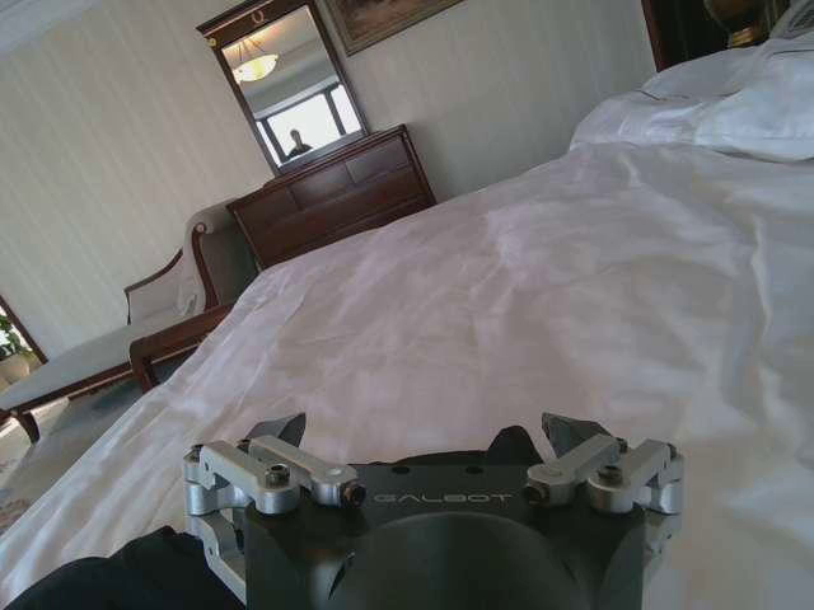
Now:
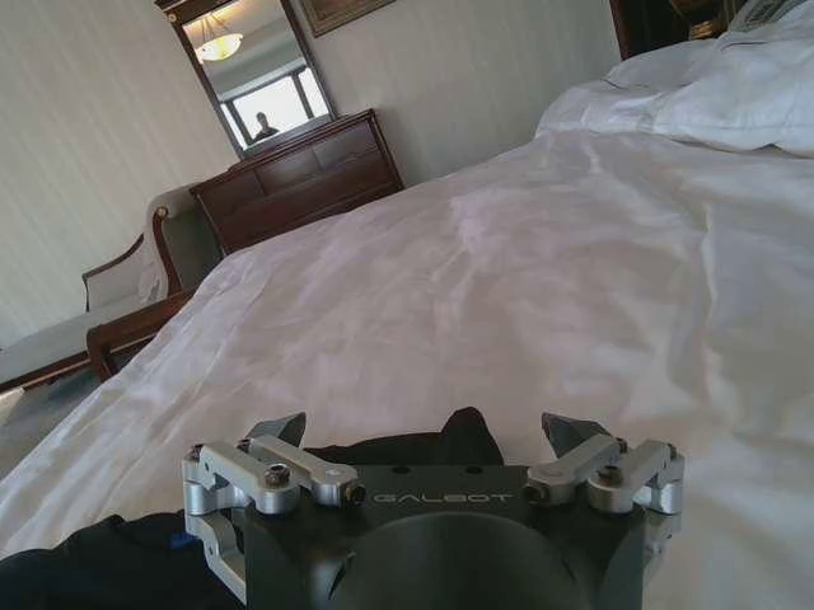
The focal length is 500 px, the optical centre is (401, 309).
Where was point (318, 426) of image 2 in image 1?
[360, 442]
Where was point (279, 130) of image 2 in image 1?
[312, 146]
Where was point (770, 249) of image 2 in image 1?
out of view
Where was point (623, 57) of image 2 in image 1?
[659, 68]
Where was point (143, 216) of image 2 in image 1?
[182, 232]
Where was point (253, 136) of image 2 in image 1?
[287, 153]
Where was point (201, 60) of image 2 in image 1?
[238, 81]
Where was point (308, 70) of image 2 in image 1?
[341, 87]
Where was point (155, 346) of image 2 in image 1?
[197, 359]
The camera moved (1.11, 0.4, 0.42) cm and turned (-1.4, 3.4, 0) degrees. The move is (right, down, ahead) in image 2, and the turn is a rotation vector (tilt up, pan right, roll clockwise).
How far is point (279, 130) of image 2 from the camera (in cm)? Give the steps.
Same point in image 1: (312, 146)
Lens distortion: small
Corrected for the turn = (312, 146) rotated by (1.4, -3.4, 0) degrees = (280, 130)
Shift in x = 280 - 279 = 1 px, too small to triangulate
Depth ≈ 320.3 cm
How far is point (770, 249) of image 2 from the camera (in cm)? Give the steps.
Same point in image 1: out of view, so can't triangulate
Depth ≈ 42.6 cm
